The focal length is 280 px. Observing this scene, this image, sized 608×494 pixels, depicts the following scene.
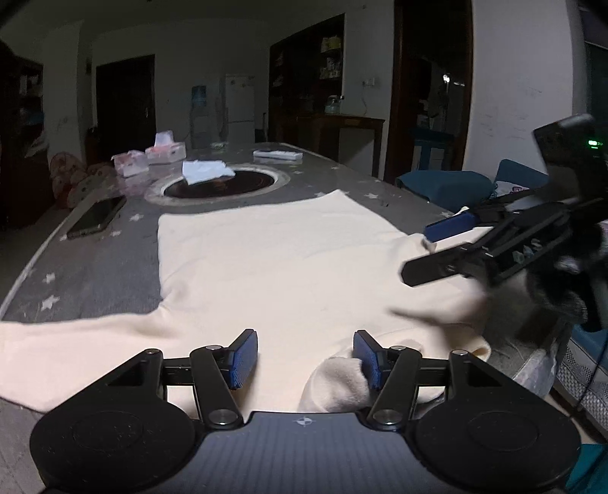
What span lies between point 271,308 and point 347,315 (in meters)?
0.058

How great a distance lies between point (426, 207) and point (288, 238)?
0.286 m

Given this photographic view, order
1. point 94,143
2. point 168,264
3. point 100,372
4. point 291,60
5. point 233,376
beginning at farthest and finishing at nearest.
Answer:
point 291,60
point 94,143
point 168,264
point 100,372
point 233,376

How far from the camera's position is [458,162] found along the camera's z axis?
1789 millimetres

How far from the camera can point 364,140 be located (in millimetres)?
2686

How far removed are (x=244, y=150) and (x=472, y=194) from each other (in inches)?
46.55

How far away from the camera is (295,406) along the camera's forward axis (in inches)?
5.54

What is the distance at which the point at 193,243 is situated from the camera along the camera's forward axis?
29.4 centimetres

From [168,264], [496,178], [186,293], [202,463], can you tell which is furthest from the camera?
[496,178]

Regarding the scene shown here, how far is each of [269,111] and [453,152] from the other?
3.151 metres

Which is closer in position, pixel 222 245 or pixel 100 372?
pixel 100 372

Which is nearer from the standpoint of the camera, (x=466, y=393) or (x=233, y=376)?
(x=466, y=393)

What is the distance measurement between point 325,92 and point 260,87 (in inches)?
69.39

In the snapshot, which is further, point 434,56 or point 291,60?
point 291,60

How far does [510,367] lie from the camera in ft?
0.537

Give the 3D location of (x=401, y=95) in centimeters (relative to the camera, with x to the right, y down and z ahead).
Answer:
(86.6, -155.6, 210.7)

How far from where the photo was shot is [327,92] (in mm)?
3083

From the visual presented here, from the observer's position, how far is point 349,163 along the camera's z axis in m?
3.021

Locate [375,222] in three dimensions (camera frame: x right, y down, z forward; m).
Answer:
(0.090, -0.058, 0.356)

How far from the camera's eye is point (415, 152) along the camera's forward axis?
8.976ft

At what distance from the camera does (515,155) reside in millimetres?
1323

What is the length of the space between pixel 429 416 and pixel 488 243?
127 millimetres

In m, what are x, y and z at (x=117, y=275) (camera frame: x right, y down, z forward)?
(-0.199, 0.009, 0.250)
